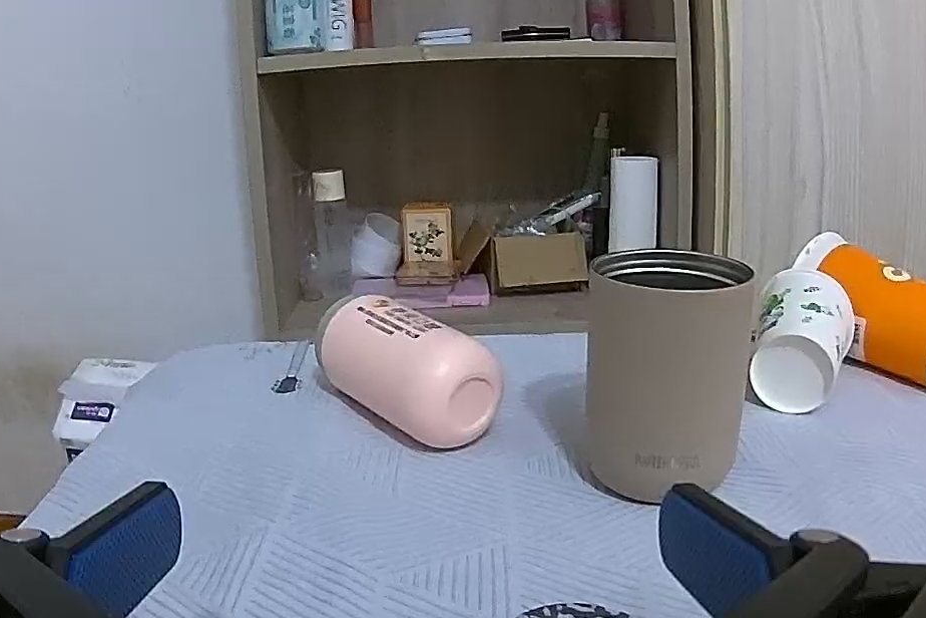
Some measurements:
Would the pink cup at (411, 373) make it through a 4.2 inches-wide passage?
Yep.

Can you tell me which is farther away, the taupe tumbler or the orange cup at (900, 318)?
orange cup

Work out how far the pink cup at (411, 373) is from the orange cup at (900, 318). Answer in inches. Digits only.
12.8

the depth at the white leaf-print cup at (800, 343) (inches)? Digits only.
15.3

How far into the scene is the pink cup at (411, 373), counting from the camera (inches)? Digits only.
14.9

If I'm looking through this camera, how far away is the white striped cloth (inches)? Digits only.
12.6

